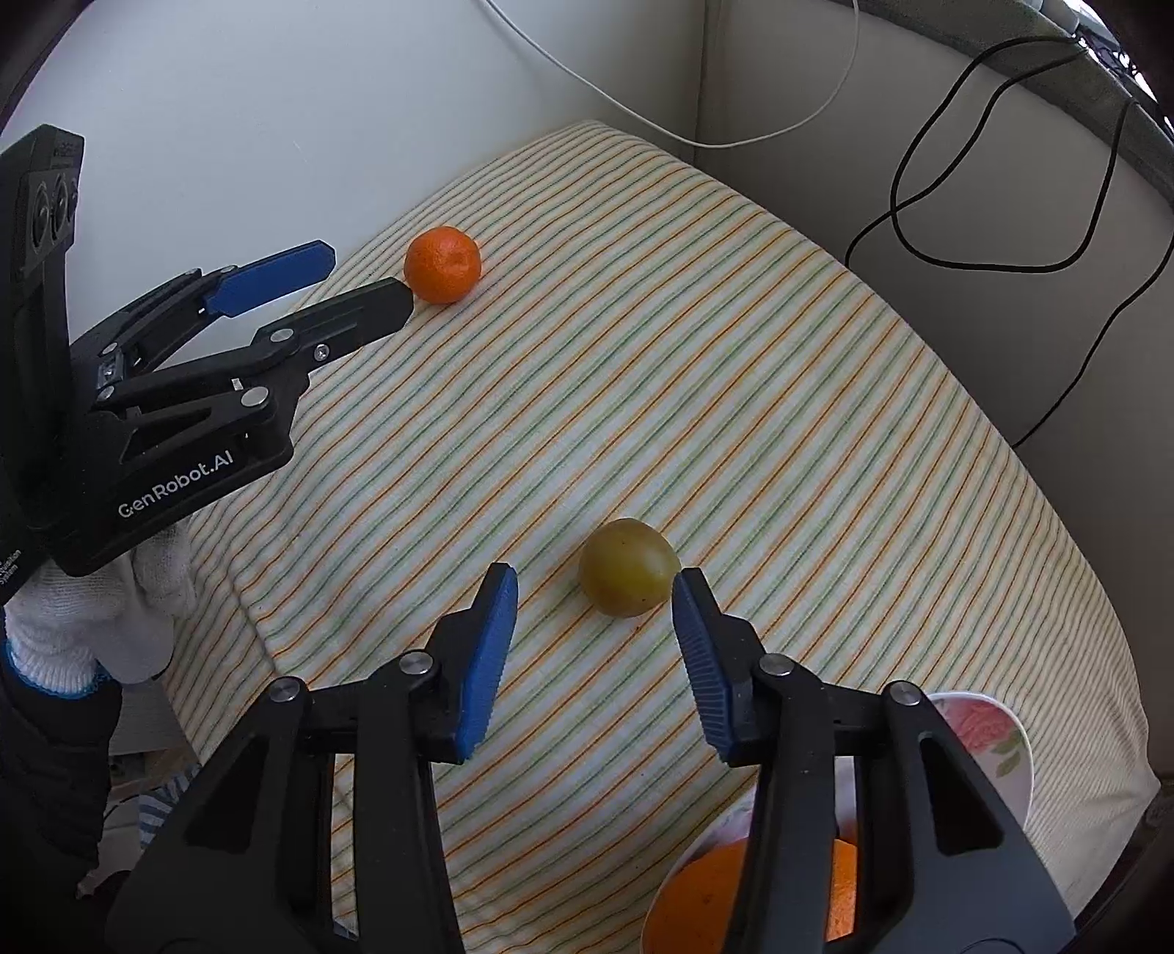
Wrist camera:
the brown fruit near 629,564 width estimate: 3.1 centimeters
